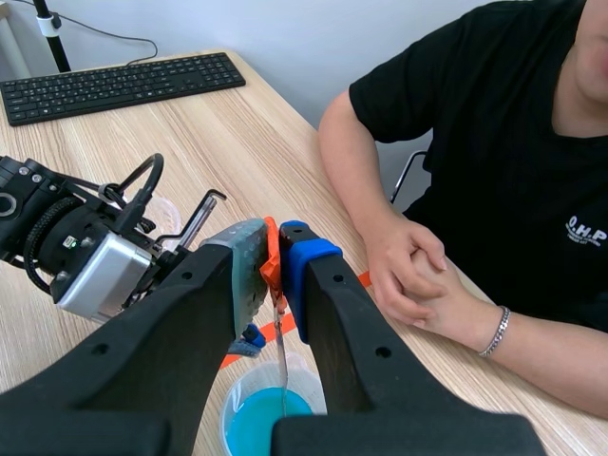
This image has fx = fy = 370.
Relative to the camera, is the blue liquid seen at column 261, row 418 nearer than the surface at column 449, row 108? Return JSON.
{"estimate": true}
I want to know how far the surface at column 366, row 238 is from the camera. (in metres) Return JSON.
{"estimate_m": 0.508}
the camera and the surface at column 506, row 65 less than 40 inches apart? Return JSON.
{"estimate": true}
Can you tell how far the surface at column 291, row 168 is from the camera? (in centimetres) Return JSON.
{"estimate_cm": 62.5}
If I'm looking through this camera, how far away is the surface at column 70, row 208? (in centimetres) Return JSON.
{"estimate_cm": 26.3}
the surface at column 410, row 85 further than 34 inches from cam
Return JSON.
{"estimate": false}
